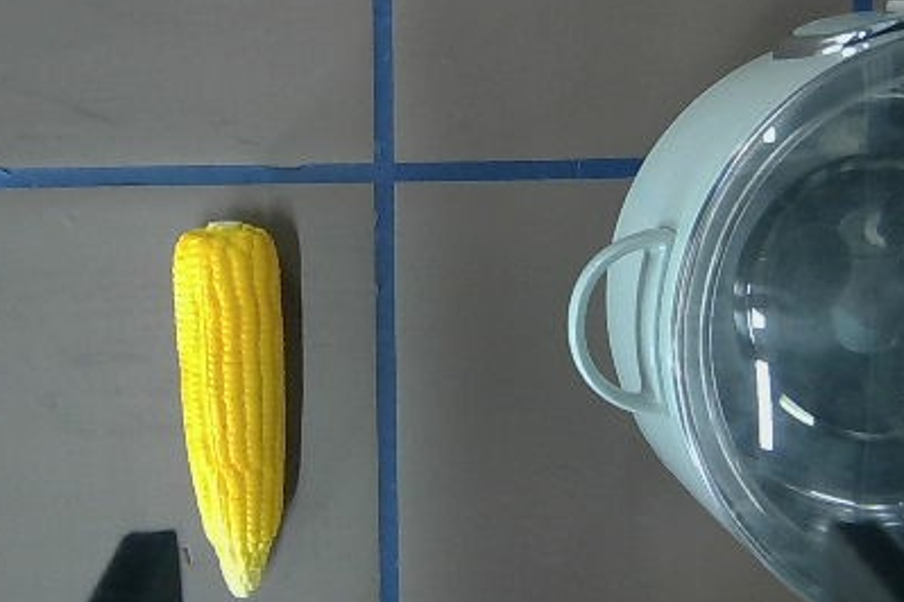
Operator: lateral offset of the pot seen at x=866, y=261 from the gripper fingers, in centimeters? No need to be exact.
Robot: 19 cm to the right.
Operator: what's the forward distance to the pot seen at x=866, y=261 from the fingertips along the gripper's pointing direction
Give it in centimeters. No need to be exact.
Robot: ~30 cm.
